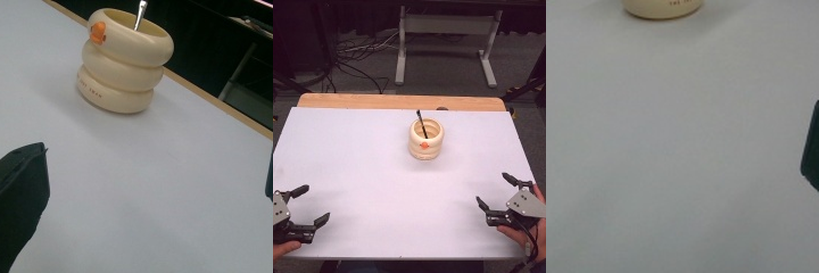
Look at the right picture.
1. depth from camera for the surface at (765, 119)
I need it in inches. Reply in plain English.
10 inches, roughly.
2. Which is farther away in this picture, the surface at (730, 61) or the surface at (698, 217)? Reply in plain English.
The farther one is the surface at (730, 61).
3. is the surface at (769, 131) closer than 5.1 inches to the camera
No
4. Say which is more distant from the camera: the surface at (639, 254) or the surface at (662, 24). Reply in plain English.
The surface at (662, 24) is the farther one.
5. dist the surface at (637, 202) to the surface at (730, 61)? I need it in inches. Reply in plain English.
About 7 inches, straight-line.
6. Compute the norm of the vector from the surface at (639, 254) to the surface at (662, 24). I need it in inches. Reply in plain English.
Looks like 11 inches.
